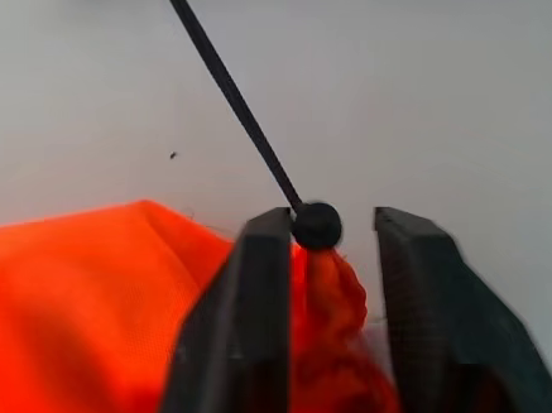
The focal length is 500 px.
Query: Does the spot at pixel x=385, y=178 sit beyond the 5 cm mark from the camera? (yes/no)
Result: Yes.
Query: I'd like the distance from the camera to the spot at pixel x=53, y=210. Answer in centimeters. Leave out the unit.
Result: 13.7
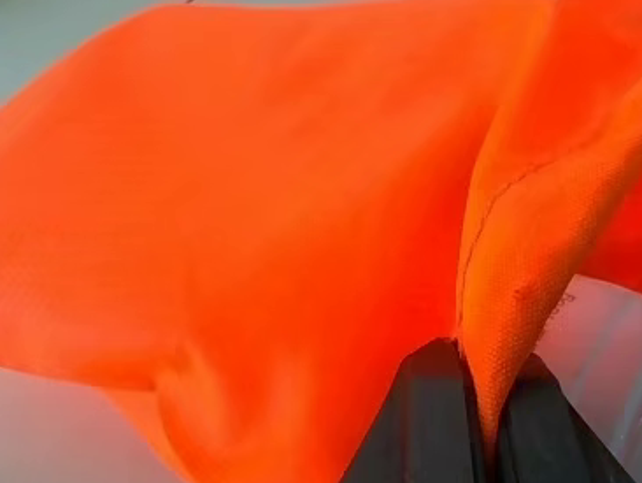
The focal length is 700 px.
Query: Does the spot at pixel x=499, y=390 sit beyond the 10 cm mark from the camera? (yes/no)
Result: No.
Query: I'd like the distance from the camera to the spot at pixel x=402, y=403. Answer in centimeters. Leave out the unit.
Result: 7.2
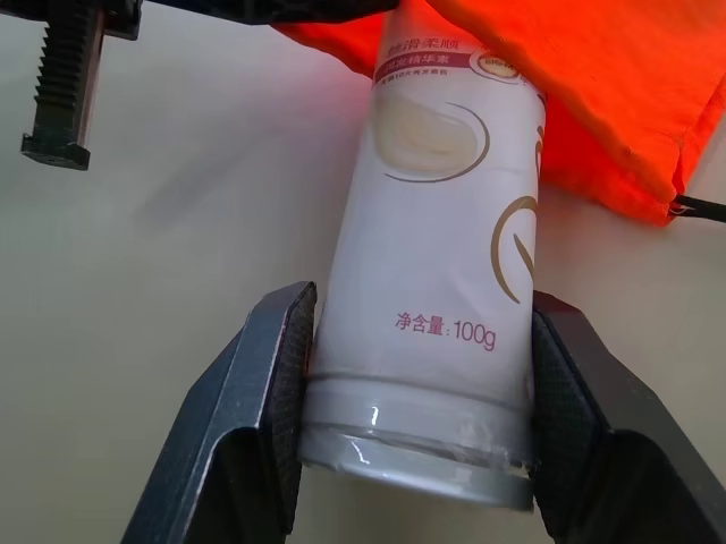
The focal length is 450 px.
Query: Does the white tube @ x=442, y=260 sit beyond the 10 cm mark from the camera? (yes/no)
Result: No.
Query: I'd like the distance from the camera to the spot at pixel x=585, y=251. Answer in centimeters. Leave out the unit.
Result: 12.1
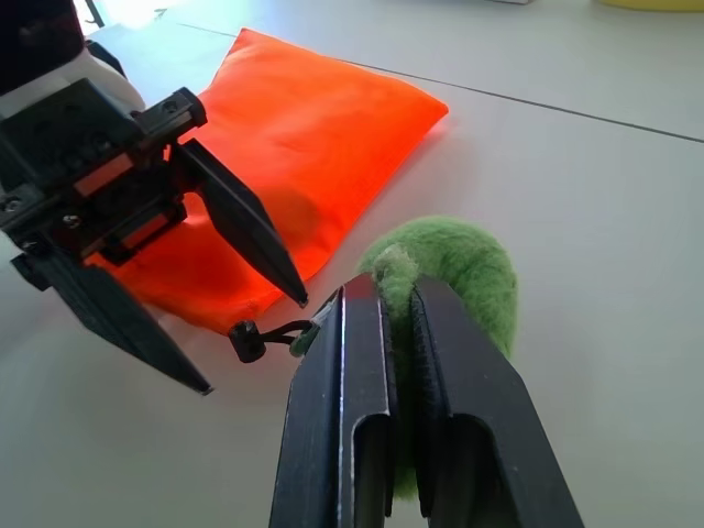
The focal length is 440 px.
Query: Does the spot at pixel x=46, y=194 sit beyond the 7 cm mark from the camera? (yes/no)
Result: Yes.
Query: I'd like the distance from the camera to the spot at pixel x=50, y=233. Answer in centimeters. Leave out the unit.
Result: 13.2
